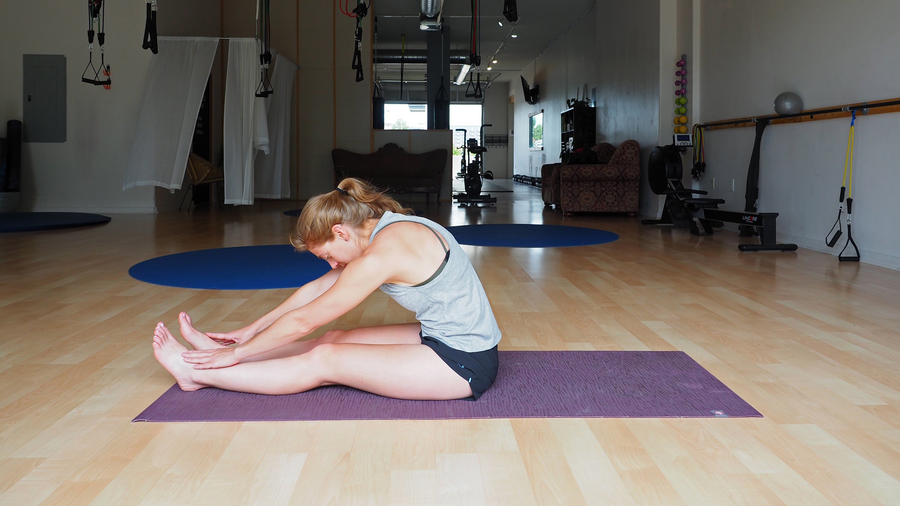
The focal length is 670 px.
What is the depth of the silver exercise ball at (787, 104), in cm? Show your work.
Edges: (774, 103), (803, 103)
Actual size ~ 22.8 cm
Size in pixels = 803 - 774 = 29 px
Distance = focal length * actual size / size in pixels = 670 * 22.8 / 29 = 526.8 cm
